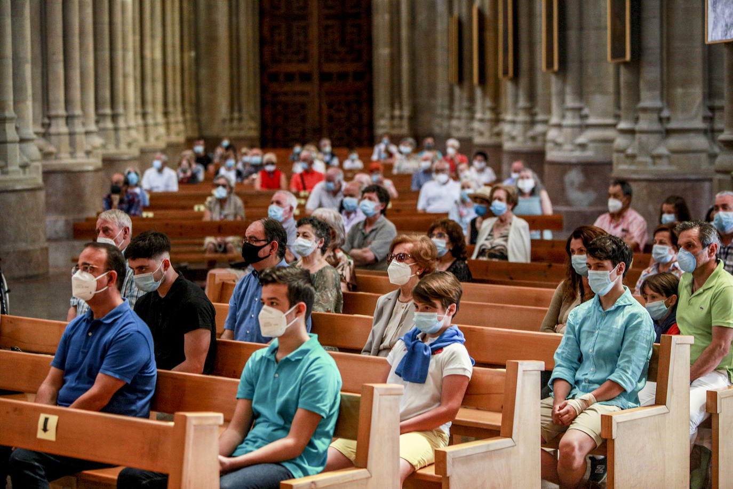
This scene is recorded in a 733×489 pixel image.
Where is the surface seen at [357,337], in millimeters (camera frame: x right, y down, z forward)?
(-50, 521, 12687)

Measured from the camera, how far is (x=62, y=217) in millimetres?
32562

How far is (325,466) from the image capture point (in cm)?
918

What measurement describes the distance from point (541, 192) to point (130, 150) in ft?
59.4

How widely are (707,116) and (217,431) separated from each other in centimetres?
1951

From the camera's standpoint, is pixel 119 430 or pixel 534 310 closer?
pixel 119 430

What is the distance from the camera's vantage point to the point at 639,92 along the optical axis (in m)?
28.1

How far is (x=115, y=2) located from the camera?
39812 millimetres

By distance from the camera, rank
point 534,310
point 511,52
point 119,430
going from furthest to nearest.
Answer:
point 511,52 > point 534,310 > point 119,430

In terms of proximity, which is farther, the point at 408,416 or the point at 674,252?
the point at 674,252

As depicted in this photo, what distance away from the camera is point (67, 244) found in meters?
30.3

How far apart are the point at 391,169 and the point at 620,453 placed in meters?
39.3

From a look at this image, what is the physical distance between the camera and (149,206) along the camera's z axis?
30594 mm

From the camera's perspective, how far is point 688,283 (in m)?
11.8

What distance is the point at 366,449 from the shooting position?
28.5ft

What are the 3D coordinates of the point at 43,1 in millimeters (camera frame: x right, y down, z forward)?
(-4657, -3496, 32500)

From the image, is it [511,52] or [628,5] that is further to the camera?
[511,52]

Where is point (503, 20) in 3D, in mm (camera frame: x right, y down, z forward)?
(2586, -4239, 42594)

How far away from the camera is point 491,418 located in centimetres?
1135

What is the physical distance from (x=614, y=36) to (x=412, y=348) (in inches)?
708

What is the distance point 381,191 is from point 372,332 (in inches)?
273

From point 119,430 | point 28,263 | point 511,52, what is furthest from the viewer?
point 511,52

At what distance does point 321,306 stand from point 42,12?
19737 mm
